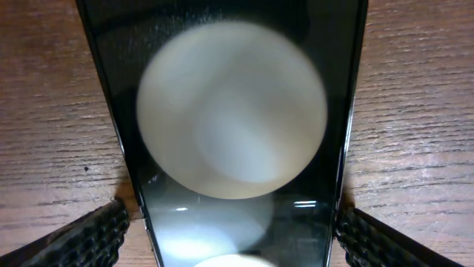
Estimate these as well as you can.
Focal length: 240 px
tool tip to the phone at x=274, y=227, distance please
16 mm

